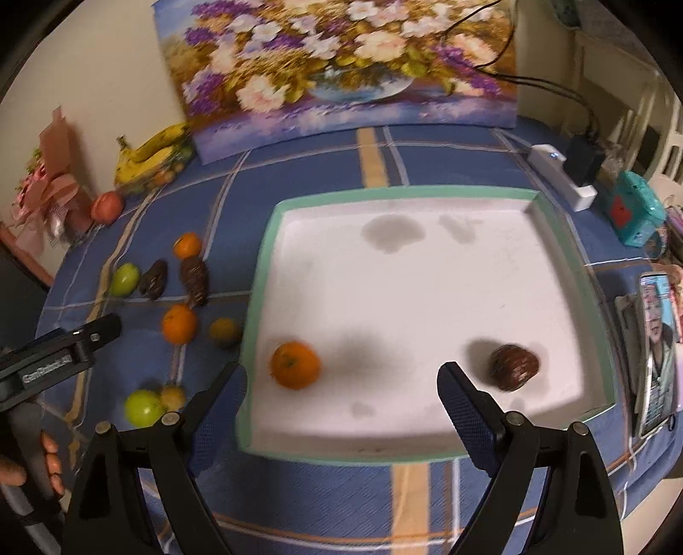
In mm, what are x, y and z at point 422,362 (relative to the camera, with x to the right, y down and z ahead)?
(61, 51, 183)

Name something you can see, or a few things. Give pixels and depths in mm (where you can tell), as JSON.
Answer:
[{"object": "tray", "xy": [572, 273]}, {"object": "brown fruit", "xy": [515, 367], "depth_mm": 141}]

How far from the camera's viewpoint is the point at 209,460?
2.60 inches

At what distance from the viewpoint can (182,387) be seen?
203 millimetres

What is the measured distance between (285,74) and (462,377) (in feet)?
1.467

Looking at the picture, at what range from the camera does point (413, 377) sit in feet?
0.587

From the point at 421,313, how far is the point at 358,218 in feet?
0.392

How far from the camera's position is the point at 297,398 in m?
0.185

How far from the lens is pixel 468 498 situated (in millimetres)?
126

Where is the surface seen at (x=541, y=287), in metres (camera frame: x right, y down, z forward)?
(0.187, -0.005, 0.191)

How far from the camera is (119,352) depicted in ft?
0.763

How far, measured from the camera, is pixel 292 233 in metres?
0.266

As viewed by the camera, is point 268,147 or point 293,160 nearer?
point 293,160

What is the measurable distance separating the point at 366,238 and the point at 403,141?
0.197 meters

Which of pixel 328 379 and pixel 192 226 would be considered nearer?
pixel 328 379

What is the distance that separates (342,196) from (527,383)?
0.239 meters

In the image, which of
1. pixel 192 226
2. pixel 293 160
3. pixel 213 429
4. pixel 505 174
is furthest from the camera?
pixel 293 160

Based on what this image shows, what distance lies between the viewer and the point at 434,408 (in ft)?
0.542
